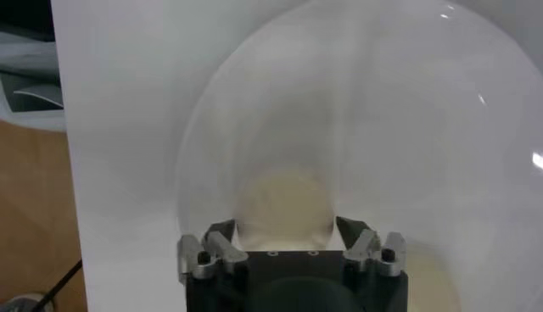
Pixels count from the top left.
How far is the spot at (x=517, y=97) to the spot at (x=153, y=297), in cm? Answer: about 34.7 centimetres
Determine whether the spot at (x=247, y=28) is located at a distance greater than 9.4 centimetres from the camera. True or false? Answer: true
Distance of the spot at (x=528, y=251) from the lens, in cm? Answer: about 23.9 centimetres
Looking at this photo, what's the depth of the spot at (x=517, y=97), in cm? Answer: about 21.9 centimetres
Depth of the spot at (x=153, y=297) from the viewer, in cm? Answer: about 24.7 centimetres
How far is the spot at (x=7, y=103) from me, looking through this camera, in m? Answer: about 0.702 metres
